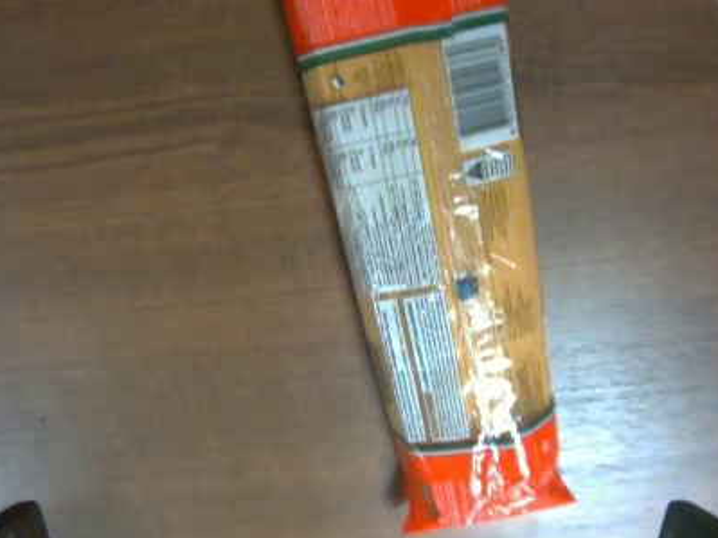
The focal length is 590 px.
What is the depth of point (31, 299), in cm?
29.1
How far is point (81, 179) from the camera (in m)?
0.27
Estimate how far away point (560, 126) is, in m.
0.26
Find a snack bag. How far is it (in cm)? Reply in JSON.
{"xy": [403, 56], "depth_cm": 22.7}
